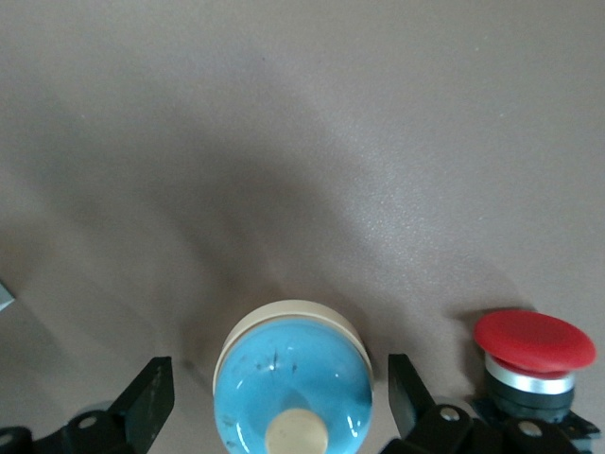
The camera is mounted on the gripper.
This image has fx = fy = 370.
distance camera to pixel (386, 387)	15.6 centimetres.
the upright blue bell at (292, 377) vs pixel (533, 196) farther	Pixel (533, 196).
pixel (209, 276) camera depth	14.8 centimetres.
closest to lens, pixel (81, 69) or pixel (275, 418)	Pixel (275, 418).
pixel (83, 265) distance from viewpoint	14.5 centimetres.
pixel (121, 283) range from camera	14.7 centimetres.
distance from the upright blue bell at (292, 377) to pixel (209, 276)	5.3 centimetres.
